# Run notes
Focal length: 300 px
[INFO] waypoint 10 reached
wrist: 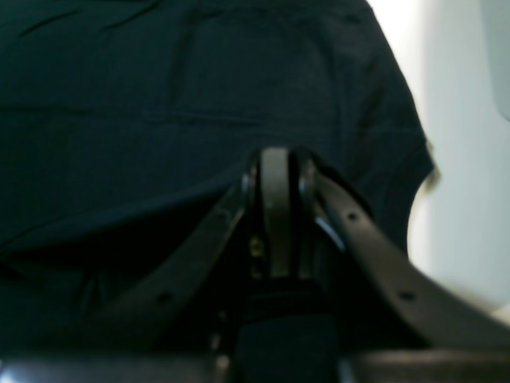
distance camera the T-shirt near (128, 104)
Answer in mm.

Approximately 305 millimetres.

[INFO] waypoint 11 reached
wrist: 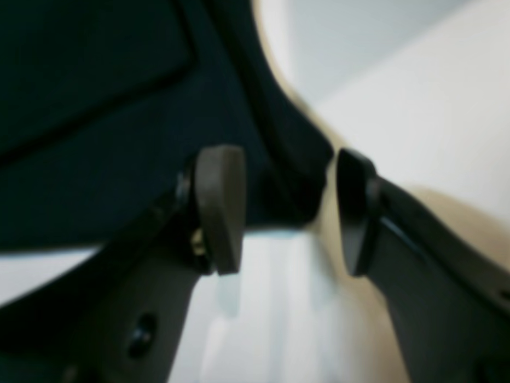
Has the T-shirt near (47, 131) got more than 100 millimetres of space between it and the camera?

yes

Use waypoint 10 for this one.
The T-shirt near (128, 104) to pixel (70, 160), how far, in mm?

Somewhere around 73 millimetres.

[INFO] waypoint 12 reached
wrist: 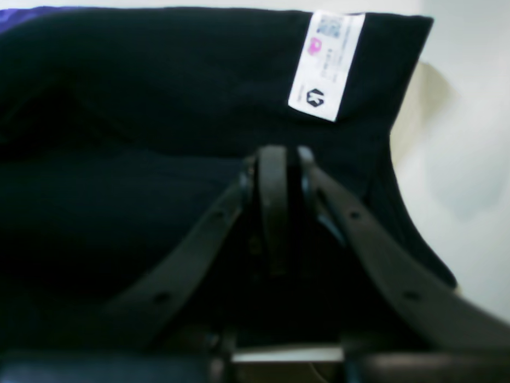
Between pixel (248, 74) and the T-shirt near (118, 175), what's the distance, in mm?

It's about 94 millimetres.

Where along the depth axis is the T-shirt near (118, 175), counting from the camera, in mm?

179 millimetres from the camera.

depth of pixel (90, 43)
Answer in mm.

175 millimetres from the camera.

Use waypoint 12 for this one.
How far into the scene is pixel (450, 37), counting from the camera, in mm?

It's about 211 millimetres away.

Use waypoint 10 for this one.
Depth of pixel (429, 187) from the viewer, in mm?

240 millimetres, roughly.

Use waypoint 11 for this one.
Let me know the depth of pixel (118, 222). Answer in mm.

About 166 millimetres from the camera.

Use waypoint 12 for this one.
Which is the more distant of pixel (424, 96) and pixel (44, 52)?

Pixel (424, 96) sits farther back.

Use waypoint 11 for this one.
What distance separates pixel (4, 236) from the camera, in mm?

The camera is 177 millimetres from pixel (4, 236).

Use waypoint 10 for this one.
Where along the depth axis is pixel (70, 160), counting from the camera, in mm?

It's roughly 287 millimetres from the lens.

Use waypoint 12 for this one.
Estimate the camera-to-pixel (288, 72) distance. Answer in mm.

It's about 173 millimetres away.

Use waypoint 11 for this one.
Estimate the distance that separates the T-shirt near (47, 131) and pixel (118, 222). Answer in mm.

I'd say 68 millimetres.

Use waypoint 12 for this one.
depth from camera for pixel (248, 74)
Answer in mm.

Approximately 177 millimetres.

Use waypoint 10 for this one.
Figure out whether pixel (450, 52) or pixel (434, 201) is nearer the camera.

Looks like pixel (434, 201).

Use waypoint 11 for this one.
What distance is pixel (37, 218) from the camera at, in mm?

It's about 175 millimetres away.

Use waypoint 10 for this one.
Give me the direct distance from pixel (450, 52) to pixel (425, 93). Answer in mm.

The distance is about 63 millimetres.

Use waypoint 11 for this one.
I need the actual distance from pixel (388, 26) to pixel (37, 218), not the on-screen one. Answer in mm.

Just about 213 millimetres.

